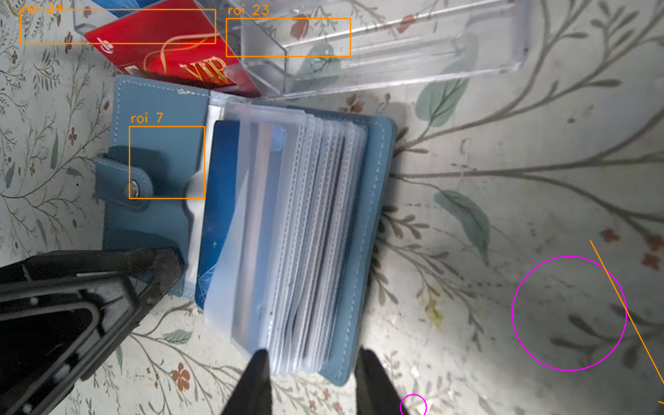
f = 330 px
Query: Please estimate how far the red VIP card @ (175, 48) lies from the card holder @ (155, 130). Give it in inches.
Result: Approximately 1.6 inches
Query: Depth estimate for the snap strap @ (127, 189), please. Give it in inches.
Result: Approximately 6.6 inches
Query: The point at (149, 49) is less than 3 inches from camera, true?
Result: No
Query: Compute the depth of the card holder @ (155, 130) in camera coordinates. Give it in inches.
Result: Approximately 6.5 inches
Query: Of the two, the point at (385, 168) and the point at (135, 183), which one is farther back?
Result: The point at (135, 183)
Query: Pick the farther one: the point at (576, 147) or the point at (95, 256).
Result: The point at (95, 256)
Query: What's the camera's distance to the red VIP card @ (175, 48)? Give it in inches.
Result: Approximately 5.9 inches
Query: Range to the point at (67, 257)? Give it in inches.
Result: Approximately 6.5 inches
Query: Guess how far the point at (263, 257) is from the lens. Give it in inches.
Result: Approximately 5.1 inches
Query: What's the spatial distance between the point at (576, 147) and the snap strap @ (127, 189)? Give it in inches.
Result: Approximately 7.6 inches
